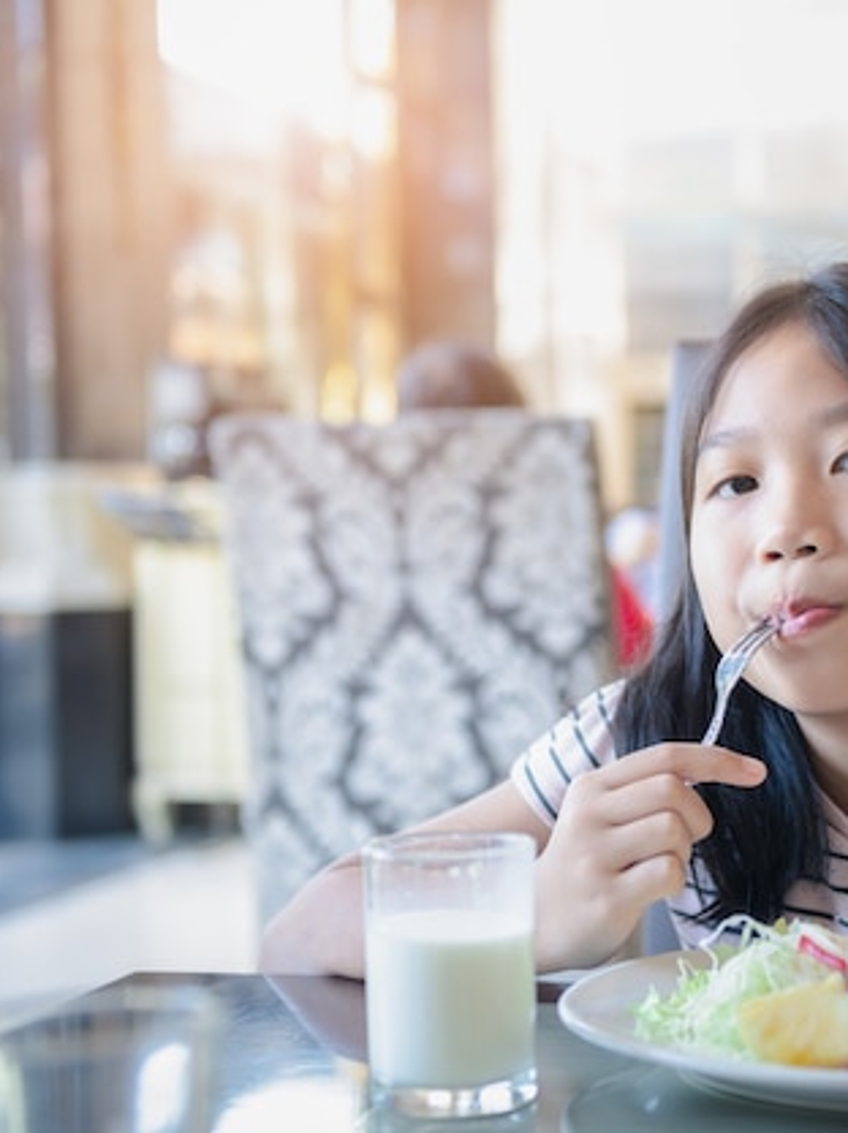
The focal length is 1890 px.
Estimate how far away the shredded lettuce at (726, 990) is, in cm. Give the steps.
Opposite edges: (653, 1042), (785, 922)
Physical size: about 6.5 cm
Apparent size = sqrt((785 - 653)^2 + (1042 - 922)^2) = 178 px
Depth = focal length * physical size / apparent size = 1890 * 6.5 / 178 = 69.0 cm
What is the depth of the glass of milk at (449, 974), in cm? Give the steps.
Opposite edges: (449, 832), (451, 1118)
Physical size: about 10.2 cm
Apparent size = sqrt((451 - 449)^2 + (1118 - 832)^2) = 286 px
Depth = focal length * physical size / apparent size = 1890 * 10.2 / 286 = 67.4 cm
